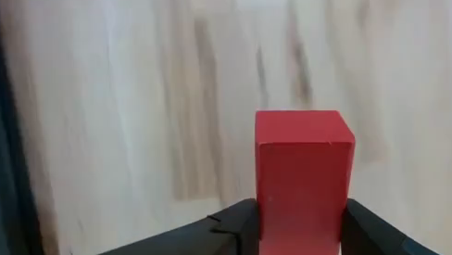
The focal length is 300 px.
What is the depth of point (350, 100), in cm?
14.8
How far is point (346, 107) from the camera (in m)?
0.149
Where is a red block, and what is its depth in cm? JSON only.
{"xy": [304, 137], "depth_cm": 8.8}
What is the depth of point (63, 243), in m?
0.154
